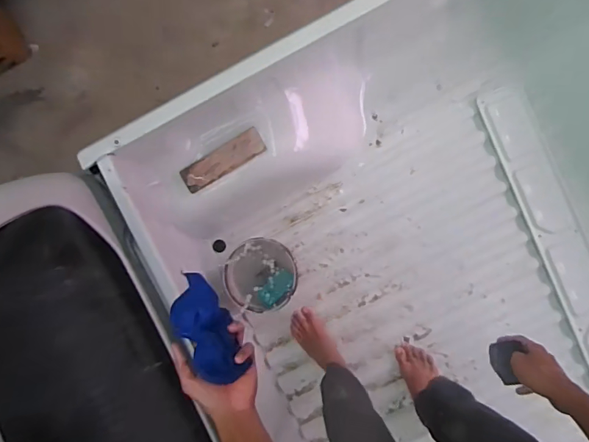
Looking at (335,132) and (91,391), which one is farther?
(335,132)

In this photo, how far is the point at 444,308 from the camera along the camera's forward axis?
54.83 inches

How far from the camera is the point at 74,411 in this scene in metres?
0.787

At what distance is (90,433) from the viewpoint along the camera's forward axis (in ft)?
2.700

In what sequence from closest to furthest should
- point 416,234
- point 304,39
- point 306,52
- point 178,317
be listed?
point 178,317, point 304,39, point 306,52, point 416,234

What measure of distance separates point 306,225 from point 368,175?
253mm

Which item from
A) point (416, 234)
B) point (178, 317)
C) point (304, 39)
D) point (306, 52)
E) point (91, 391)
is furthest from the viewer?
point (416, 234)

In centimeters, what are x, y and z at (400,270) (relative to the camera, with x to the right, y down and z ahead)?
(32.5, 15.3, 142.2)

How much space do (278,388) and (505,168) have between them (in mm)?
968

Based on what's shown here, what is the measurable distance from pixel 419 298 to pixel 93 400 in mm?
943

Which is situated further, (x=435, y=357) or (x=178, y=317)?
(x=435, y=357)

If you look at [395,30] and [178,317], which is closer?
[178,317]

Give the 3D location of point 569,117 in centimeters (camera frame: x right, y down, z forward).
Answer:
(80.6, -30.3, 135.8)

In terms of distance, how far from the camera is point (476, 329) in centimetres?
138.2

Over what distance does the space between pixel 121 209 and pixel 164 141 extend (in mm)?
201

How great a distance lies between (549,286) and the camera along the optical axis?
1.350 metres

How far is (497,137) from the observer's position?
138.1 centimetres

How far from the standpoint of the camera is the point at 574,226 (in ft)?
4.346

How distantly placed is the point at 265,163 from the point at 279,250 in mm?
296

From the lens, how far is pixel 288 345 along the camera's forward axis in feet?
4.838

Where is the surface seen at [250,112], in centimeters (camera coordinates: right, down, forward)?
(-11.9, -29.7, 126.8)

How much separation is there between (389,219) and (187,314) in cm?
90.8

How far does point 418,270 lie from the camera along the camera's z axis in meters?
1.408
